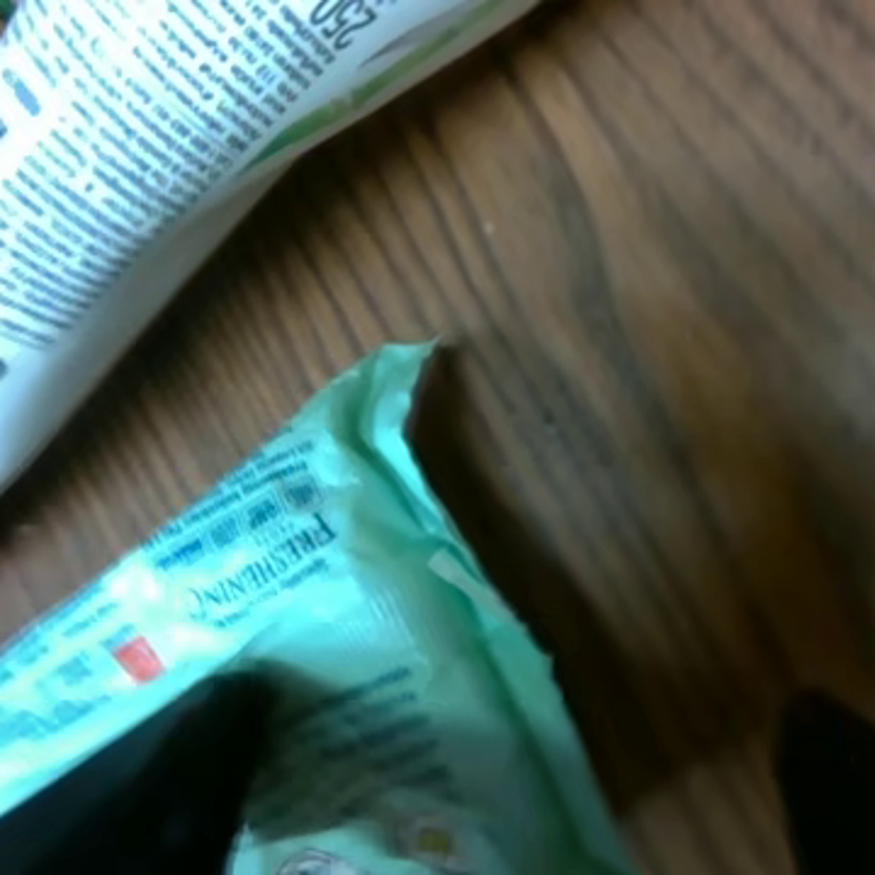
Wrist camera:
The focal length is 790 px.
(1) What lateral correction lines the TCP up with the teal packet? Tell me briefly.
Solution: 2.2 cm to the left.
(2) How far off is the teal packet from whoever took this picture? Tell me briefly.
Solution: Around 8.7 cm.
